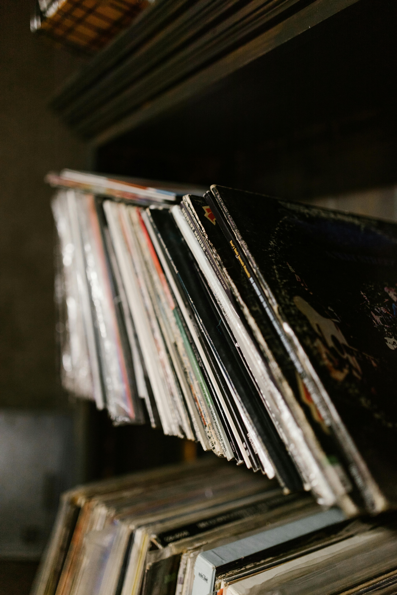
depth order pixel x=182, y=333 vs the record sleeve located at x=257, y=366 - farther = pixel x=182, y=333
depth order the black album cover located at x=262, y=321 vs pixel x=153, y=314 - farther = pixel x=153, y=314
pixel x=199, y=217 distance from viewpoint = 19 inches
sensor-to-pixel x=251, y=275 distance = 17 inches
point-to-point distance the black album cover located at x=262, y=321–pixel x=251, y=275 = 2 inches
